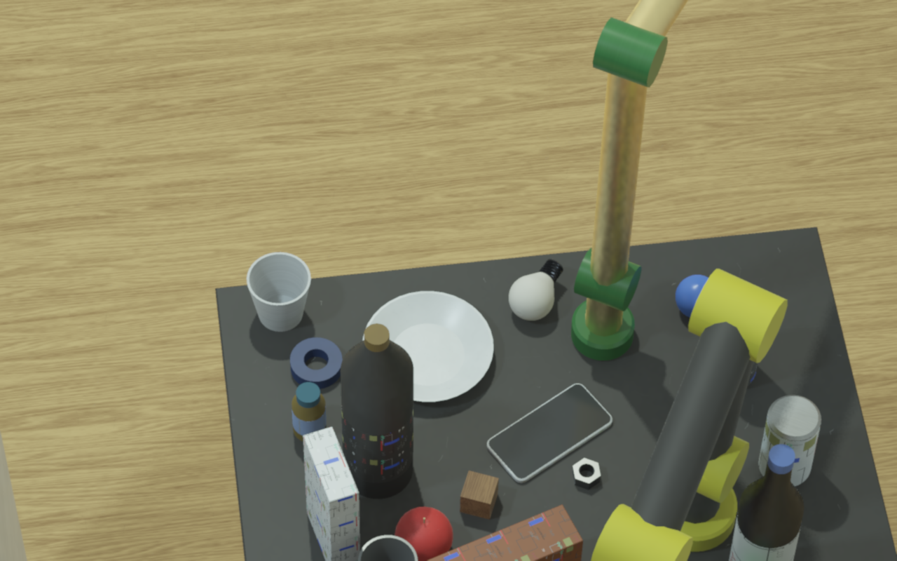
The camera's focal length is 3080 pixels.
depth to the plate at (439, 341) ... 4.0 meters.
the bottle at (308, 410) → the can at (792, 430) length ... 0.6 meters.
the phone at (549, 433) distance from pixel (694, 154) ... 1.3 meters.
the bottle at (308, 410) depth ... 3.8 meters.
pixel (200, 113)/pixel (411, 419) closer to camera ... Pixel (411, 419).
